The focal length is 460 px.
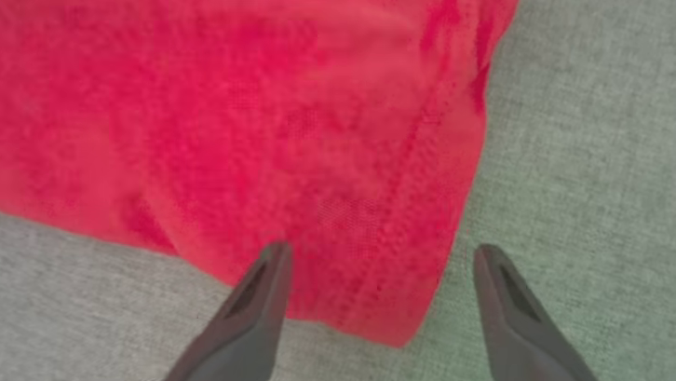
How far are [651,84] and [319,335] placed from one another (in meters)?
0.115

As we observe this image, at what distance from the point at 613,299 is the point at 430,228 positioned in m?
0.055

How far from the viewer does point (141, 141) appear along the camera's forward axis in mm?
123

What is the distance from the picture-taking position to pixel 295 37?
115 mm

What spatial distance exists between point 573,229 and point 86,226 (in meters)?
0.130

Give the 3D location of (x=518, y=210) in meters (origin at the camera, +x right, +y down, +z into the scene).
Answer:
(0.049, 0.006, 0.121)

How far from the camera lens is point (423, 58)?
0.362ft

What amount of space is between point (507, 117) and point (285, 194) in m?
0.064

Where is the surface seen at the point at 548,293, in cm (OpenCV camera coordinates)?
(5.6, 2.8, 11.9)

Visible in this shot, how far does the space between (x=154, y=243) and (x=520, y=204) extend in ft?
0.321

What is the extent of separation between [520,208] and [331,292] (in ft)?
0.181

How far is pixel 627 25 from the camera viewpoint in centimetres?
12.3

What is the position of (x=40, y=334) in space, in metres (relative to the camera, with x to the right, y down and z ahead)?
(-0.082, 0.040, 0.135)

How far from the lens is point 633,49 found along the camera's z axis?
0.123 metres

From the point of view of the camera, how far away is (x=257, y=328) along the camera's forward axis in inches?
3.28

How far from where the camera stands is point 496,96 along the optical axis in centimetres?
12.4

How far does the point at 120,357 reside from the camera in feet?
0.433

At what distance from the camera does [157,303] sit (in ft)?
0.429
